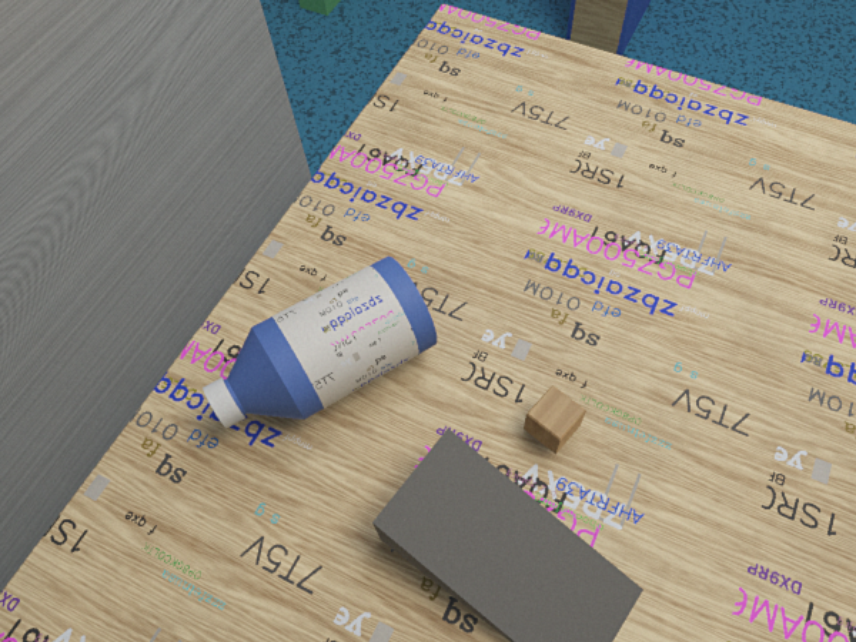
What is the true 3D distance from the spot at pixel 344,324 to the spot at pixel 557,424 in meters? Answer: 0.15 m
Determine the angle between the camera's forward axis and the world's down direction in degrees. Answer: 31°
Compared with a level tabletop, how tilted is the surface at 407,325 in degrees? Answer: 52°
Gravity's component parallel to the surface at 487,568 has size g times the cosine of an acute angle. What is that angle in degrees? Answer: 73°
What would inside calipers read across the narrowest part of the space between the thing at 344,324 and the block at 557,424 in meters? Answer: 0.08 m
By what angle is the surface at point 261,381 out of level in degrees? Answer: 46°
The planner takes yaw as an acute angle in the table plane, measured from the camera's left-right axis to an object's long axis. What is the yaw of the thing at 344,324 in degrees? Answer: 32°
